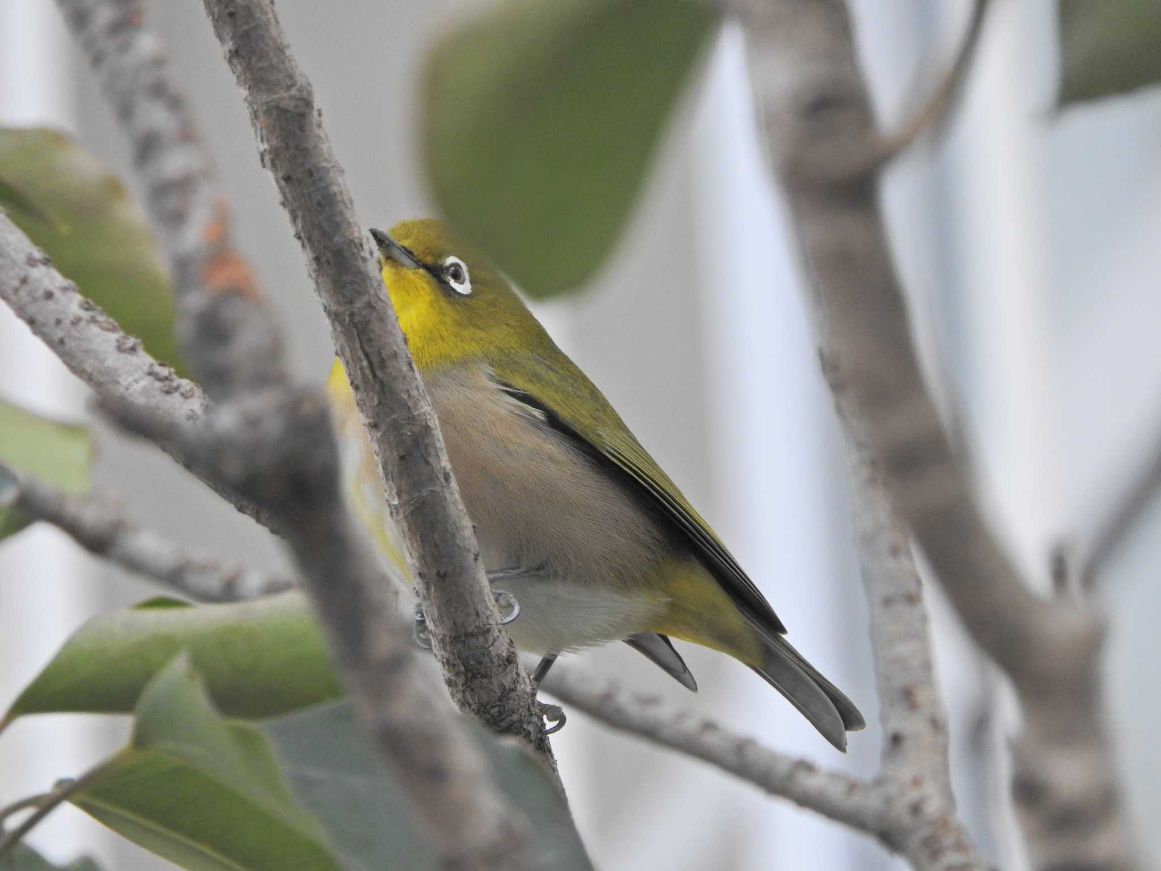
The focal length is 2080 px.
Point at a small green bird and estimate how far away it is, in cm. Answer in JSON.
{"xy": [564, 486], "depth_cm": 30.4}
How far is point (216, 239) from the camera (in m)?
0.155
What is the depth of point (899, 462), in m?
0.166
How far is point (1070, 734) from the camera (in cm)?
16.5
